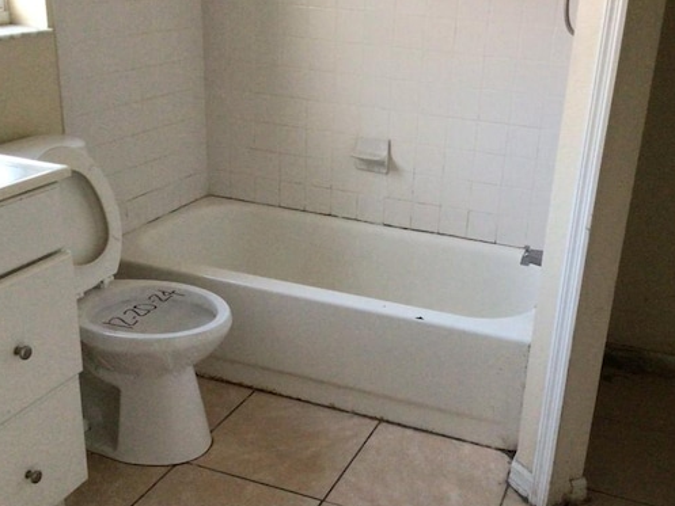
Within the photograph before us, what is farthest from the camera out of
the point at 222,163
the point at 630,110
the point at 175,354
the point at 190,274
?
the point at 222,163

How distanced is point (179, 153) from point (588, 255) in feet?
5.57

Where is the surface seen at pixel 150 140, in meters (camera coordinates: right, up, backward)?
(-0.65, 0.39, -2.81)

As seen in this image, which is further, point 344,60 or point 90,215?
point 344,60

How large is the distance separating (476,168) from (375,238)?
45 centimetres

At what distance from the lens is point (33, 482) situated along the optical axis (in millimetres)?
1742

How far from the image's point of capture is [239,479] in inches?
84.3

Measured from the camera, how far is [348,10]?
276 centimetres

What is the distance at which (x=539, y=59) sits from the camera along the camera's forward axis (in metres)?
2.55

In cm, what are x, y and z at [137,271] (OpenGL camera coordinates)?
(-65, -6, -262)

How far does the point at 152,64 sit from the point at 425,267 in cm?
118

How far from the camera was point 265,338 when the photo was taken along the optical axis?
2.50 m

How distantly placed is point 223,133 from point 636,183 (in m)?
1.53

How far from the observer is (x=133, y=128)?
272cm

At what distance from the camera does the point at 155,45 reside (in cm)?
276

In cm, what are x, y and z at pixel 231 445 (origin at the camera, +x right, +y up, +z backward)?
(-30, -55, -229)

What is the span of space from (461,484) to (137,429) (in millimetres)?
893

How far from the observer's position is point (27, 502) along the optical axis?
1.74m

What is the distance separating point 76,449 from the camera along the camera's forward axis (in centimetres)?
188

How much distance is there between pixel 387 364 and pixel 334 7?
1.26 meters

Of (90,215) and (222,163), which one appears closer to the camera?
(90,215)

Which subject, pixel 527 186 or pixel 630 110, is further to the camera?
pixel 527 186

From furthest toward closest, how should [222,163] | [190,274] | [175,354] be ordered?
1. [222,163]
2. [190,274]
3. [175,354]
